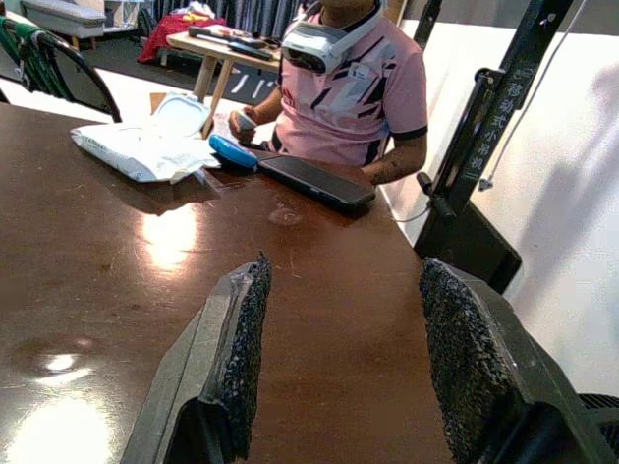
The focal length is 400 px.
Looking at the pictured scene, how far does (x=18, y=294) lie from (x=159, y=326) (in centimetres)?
9.8

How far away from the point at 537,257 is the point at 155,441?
1.028 meters

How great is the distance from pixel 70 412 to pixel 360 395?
168 millimetres

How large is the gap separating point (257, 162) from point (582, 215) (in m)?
0.712

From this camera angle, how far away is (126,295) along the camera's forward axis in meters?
0.294

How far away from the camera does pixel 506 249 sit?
3.169 ft

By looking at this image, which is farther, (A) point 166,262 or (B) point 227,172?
(B) point 227,172

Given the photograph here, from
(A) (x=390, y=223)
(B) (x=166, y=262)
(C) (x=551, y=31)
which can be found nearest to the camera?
(B) (x=166, y=262)

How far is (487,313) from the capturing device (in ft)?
0.267

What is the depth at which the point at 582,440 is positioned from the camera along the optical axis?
0.061 m

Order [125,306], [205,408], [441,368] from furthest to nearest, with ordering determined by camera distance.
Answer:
[125,306] → [441,368] → [205,408]

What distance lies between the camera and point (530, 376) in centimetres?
6.9

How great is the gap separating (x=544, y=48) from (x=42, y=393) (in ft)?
3.184

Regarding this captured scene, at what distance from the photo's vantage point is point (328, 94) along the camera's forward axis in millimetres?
912

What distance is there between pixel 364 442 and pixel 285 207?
30.8cm

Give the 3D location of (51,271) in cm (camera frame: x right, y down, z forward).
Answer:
(-19.2, 3.0, 29.6)

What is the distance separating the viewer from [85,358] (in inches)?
9.55

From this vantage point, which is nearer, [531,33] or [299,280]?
[299,280]

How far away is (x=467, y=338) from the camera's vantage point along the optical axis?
3.25 inches

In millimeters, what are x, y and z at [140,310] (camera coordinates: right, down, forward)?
(-121, 56, 285)

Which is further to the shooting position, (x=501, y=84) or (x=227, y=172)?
(x=501, y=84)

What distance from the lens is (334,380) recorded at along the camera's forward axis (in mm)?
268

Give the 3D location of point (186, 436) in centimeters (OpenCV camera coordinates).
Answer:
(-2.0, 3.4, 6.6)
